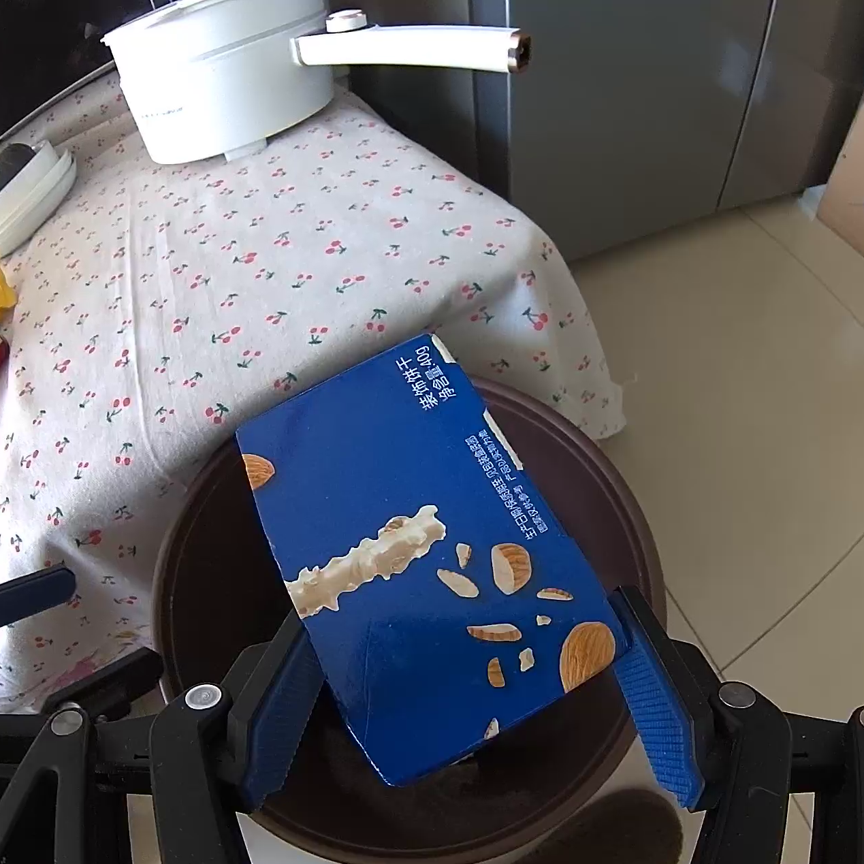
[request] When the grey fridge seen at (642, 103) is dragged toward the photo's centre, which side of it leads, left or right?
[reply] left
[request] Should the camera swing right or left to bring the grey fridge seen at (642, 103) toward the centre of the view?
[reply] right
